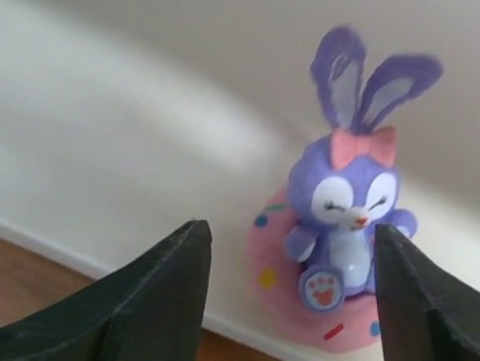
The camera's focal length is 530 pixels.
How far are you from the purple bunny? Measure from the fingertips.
0.9 inches
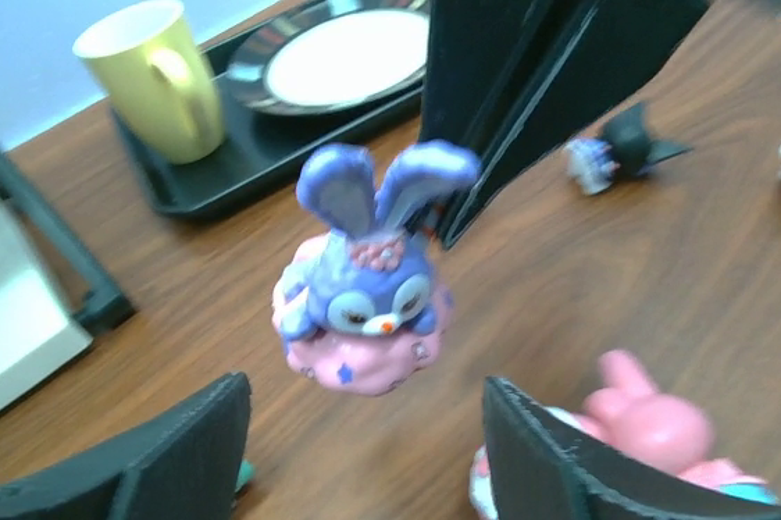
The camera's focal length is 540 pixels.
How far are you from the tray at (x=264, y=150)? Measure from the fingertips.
13.3 inches
